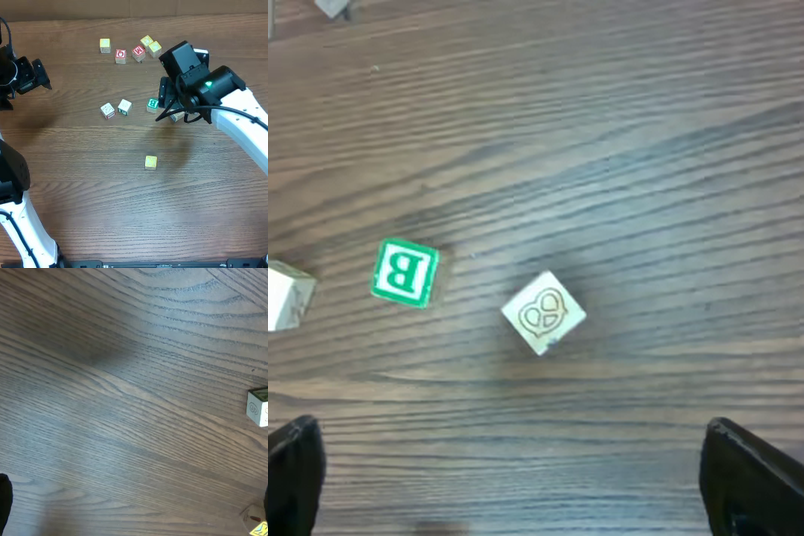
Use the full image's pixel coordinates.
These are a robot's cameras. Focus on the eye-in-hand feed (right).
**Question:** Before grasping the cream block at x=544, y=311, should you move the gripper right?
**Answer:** Yes.

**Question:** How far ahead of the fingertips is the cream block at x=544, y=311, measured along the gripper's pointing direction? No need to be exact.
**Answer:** 5 in.

